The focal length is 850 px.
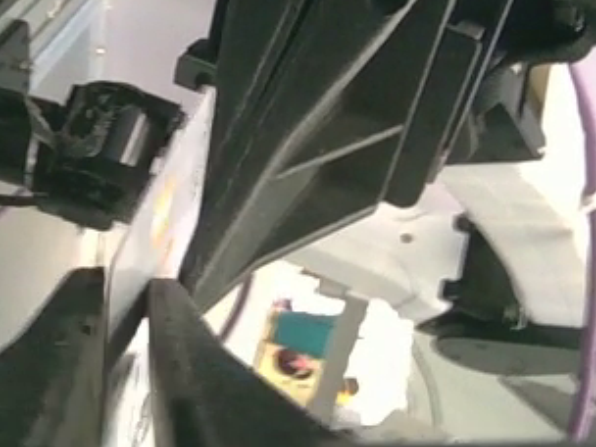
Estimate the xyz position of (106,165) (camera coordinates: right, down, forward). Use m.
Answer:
(-0.117, -0.035, 0.507)

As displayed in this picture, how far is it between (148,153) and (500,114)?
242 millimetres

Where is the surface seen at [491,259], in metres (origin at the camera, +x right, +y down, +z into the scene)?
(0.111, 0.021, 0.537)

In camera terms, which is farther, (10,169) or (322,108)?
(10,169)

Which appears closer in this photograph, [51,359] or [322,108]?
[51,359]

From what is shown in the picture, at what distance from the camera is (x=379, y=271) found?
0.53m

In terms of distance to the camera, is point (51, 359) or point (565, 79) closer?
point (51, 359)

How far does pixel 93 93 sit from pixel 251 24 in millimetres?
369

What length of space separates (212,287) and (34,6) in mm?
515

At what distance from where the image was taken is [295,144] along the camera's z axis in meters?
0.18

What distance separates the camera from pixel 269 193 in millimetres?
186

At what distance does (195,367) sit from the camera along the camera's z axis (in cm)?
9.5

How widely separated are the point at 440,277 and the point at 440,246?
0.063ft

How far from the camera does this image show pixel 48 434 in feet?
0.24

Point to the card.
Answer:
(175, 200)

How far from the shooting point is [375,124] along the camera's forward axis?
211mm

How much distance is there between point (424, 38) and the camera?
203 mm

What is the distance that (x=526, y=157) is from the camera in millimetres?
370
